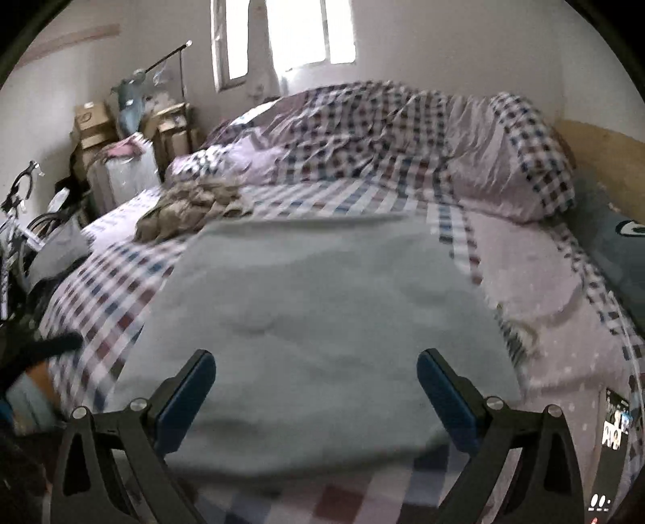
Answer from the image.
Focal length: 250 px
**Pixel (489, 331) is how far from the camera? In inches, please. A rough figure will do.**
~6in.

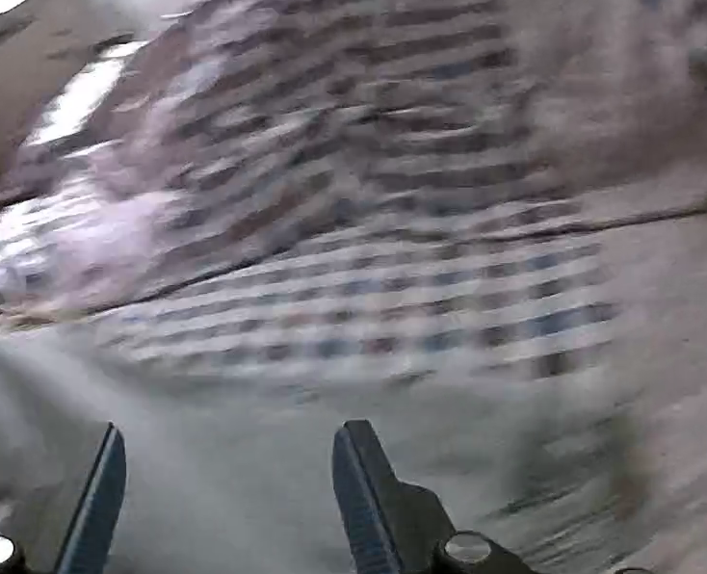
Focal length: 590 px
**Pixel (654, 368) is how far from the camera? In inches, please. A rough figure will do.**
~15in.

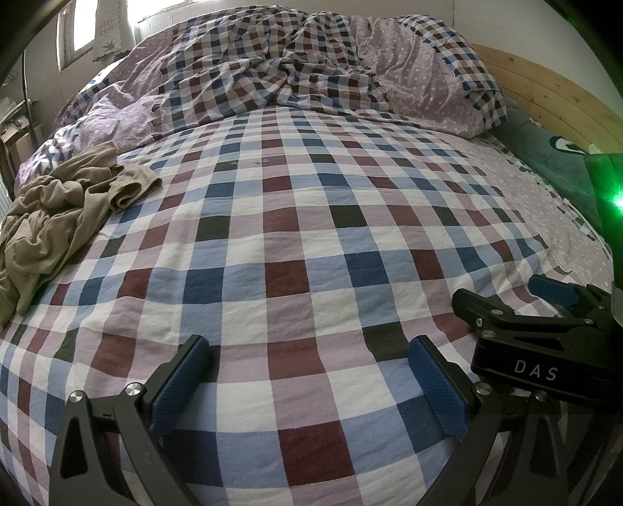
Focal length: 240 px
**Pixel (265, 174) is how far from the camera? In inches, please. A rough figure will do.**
~8in.

